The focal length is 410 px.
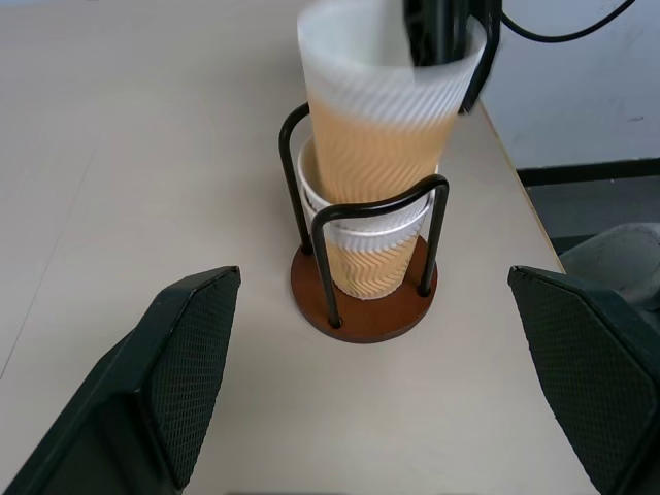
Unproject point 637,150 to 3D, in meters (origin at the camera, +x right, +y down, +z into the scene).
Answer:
(0.789, -0.253, 1.028)

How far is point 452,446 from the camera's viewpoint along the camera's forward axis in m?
0.231

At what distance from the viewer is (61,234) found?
1.101 ft

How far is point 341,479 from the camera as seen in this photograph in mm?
225

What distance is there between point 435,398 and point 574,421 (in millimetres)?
181

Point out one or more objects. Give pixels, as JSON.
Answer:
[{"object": "wire cup holder", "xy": [356, 318]}]

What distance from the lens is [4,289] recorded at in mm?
310

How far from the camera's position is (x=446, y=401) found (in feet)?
0.801

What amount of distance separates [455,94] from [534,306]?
8.9 centimetres

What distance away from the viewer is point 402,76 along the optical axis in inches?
5.27

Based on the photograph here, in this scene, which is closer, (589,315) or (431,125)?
(589,315)

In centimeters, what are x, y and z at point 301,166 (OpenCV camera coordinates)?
(-1.4, -4.2, 20.7)

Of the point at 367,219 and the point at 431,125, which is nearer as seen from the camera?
the point at 431,125

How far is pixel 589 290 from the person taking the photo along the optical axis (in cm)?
7.7

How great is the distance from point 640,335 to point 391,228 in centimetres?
14.2

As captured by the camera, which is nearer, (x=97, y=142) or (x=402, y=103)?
(x=402, y=103)

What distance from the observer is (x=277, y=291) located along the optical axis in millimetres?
290

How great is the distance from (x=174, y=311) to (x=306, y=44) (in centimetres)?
11.7
